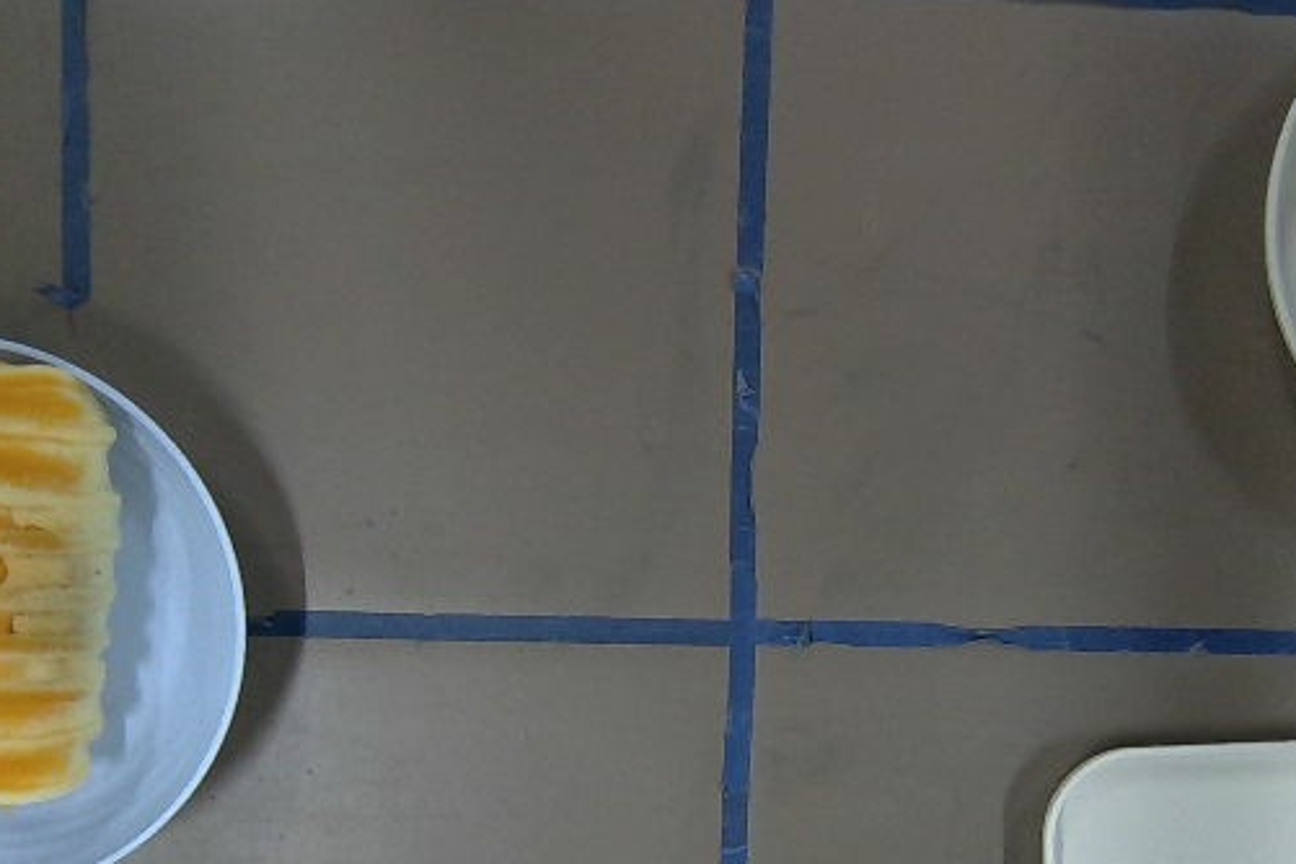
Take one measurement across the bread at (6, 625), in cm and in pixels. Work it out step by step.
Physical size: about 14.9 cm
Edge pixels: (6, 366), (6, 803)
Size in pixels = 803 - 366 = 437 px
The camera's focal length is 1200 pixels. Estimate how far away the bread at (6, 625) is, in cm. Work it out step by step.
Distance = focal length * physical size / size in pixels = 1200 * 14.9 / 437 = 40.9 cm
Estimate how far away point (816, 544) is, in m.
0.453
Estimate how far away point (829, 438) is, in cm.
45.0
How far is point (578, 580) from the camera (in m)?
0.451
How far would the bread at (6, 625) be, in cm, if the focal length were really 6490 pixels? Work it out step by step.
Distance = focal length * physical size / size in pixels = 6490 * 14.9 / 437 = 221.3 cm
